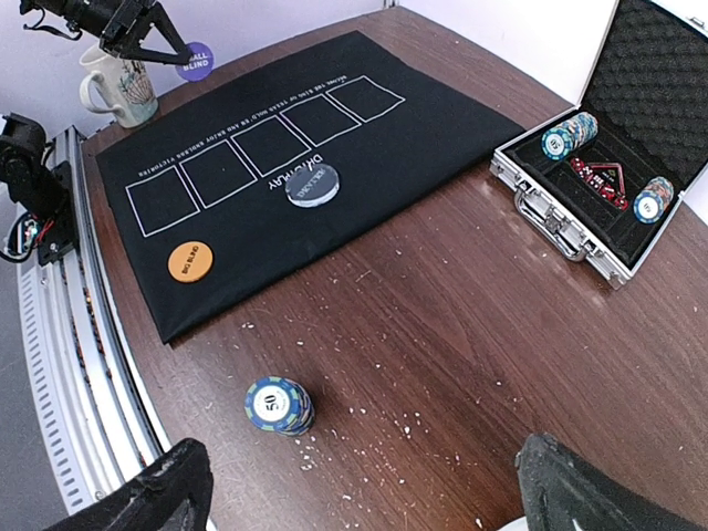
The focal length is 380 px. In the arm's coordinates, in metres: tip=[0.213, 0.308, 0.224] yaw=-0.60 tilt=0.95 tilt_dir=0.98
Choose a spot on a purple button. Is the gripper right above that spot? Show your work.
Purple button: pixel (200, 66)
Spot straight below the gripper: (368, 465)
Offset right in the picture ~ -0.173 m
Offset up in the picture ~ 0.368 m
Picture right, in the arm's axes = (cos(yaw), sin(yaw)) = (cos(-0.60), sin(-0.60)) = (0.825, -0.565)
Picture up, in the arm's axes = (-sin(yaw), cos(yaw)) = (0.565, 0.825)
Move = offset right * picture right + offset up * picture up = -0.173 * (0.825, -0.565) + 0.368 * (0.565, 0.825) = (0.065, 0.401) m
Goal = tip + move = (0.213, 0.308) + (0.065, 0.401) = (0.278, 0.709) m
Length of the move = sqrt(0.065**2 + 0.401**2) = 0.406 m
Lined up (within 0.02 m)? 0.406 >= 0.02, so no
